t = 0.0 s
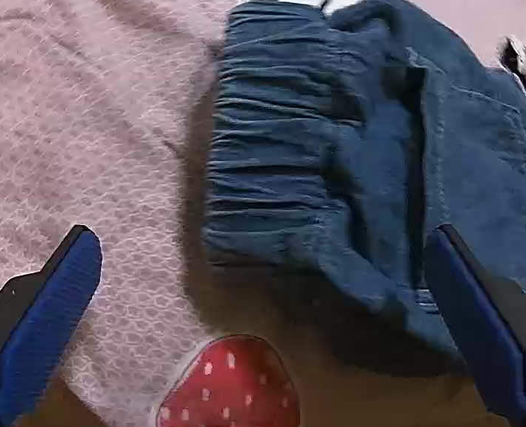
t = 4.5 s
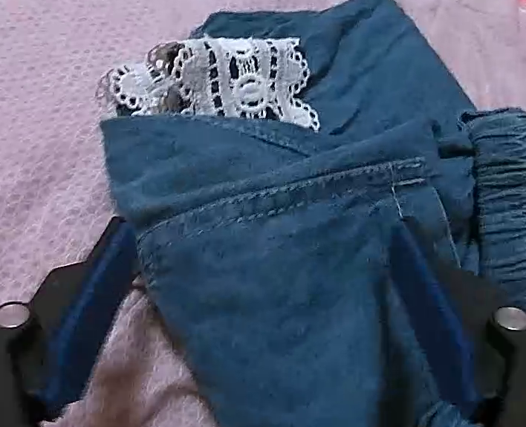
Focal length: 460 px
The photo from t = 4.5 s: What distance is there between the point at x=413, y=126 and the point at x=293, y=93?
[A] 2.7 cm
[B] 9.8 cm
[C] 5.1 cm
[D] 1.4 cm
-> C
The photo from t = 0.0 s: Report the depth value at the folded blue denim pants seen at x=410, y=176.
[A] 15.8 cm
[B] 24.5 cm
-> A
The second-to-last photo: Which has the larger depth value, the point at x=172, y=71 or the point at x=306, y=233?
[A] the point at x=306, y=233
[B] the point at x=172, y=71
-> B
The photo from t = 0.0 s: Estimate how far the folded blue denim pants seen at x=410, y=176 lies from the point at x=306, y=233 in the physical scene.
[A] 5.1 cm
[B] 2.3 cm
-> A
